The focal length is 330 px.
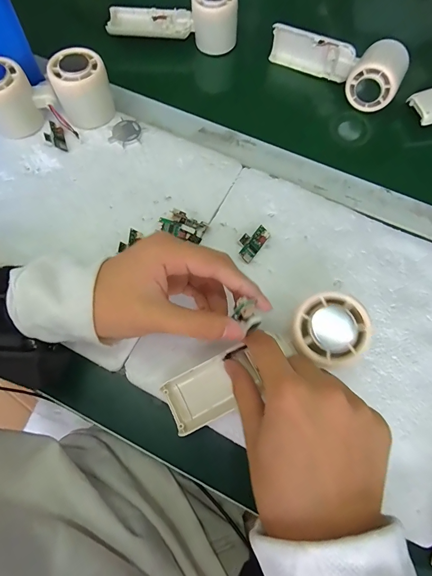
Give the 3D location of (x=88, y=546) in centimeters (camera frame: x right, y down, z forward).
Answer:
(-10.3, 20.8, 26.8)

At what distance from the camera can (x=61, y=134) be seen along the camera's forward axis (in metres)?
0.364

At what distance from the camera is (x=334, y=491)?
17.2cm

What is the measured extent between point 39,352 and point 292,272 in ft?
0.740

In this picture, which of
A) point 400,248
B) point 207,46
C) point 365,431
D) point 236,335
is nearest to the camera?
point 365,431

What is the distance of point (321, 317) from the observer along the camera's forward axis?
244 millimetres

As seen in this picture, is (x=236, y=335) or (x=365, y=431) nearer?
(x=365, y=431)

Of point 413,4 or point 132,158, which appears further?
point 413,4

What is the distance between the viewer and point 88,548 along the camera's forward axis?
10.49 inches

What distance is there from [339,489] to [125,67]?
544mm

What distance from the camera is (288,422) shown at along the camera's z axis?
18.3 centimetres

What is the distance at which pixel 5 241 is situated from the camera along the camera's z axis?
12.58 inches

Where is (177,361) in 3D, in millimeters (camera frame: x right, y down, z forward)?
(-34, 64, 287)

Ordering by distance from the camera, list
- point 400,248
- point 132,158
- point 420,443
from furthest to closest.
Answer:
point 132,158
point 400,248
point 420,443

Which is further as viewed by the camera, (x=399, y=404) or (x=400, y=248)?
(x=400, y=248)

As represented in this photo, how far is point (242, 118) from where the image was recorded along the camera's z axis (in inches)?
20.66

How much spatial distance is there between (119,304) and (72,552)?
0.673 feet

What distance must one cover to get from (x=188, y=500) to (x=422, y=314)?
304 millimetres

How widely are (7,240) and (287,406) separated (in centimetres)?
29.8

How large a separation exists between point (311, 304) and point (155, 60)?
16.79 inches

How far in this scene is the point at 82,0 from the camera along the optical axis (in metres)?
0.883

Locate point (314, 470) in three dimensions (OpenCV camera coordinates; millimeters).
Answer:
(51, 94, 172)

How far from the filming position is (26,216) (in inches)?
13.16
